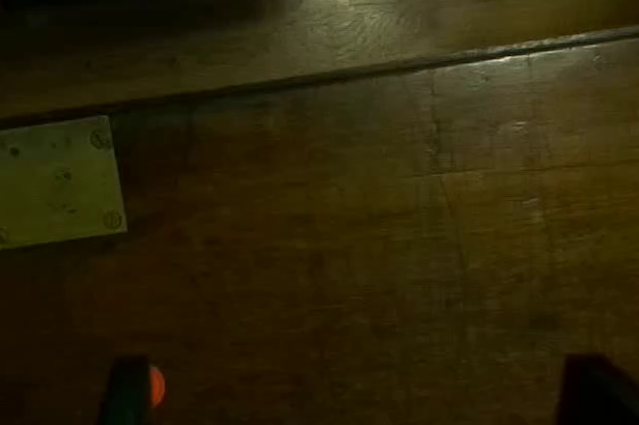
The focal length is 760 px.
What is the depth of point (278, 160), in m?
0.431
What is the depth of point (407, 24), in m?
1.083
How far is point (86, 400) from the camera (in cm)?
46.1
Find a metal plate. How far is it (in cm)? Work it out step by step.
Position in the image: (48, 182)
Opposite edges: (38, 125), (56, 242)
Size in the image = sqrt((56 - 38)^2 + (242 - 125)^2) = 118 px
Real size: about 6.6 cm
Distance = focal length * real size / size in the image = 760 * 6.6 / 118 = 42.5 cm
